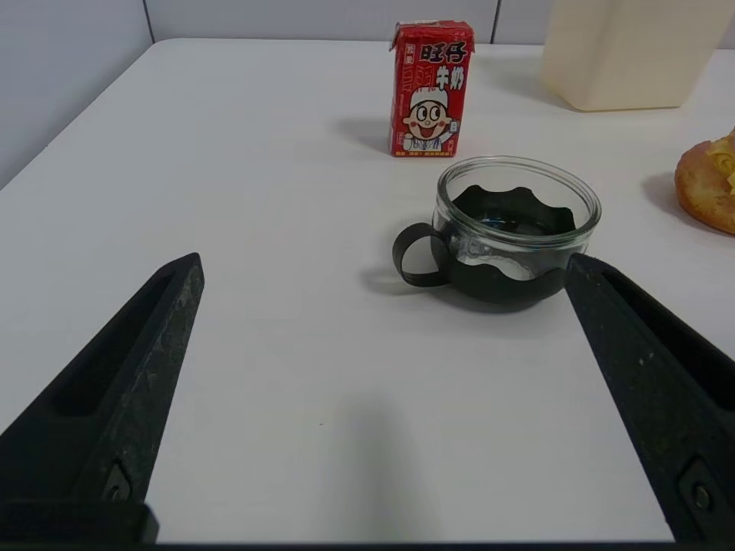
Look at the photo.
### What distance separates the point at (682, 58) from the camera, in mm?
roughly 430 mm

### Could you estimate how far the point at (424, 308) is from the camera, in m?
roughly 0.249 m

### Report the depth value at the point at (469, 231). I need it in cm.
roughly 22.6 cm

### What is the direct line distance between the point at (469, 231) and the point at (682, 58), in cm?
roughly 34.2 cm

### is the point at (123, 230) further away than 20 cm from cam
yes

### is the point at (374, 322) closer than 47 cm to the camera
yes

